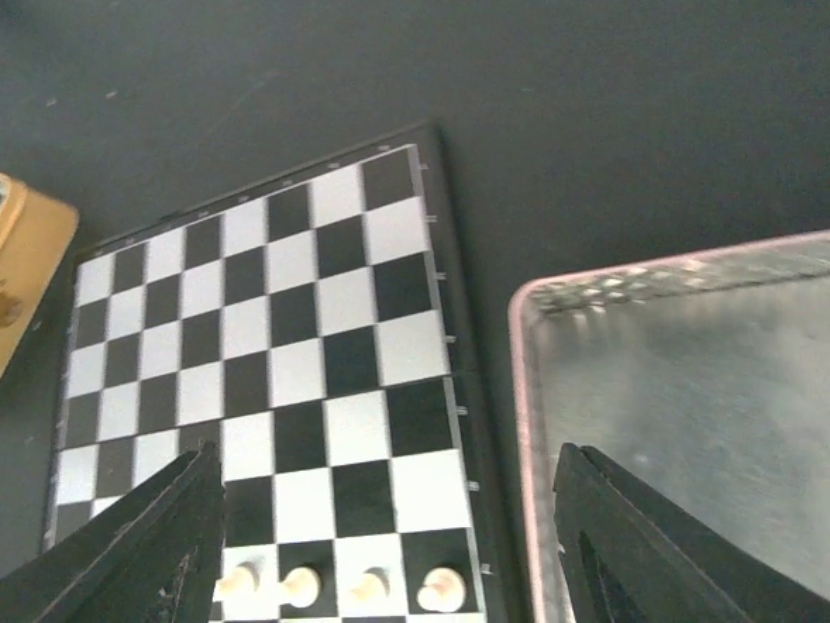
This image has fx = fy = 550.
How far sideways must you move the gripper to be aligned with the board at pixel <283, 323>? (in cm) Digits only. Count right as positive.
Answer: -5
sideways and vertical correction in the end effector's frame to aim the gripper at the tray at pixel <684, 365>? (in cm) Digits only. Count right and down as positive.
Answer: (12, 5)
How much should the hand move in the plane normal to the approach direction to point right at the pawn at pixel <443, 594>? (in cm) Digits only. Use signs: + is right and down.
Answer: (2, 13)
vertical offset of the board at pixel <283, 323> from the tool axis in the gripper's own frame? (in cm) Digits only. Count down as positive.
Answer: 8
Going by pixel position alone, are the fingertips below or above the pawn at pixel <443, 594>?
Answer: above
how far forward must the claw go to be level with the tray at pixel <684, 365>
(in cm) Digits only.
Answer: 12
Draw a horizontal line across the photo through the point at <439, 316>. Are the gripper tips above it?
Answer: no
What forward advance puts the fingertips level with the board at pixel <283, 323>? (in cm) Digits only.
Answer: 19
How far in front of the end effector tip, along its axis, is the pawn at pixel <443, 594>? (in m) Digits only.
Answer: 0.07
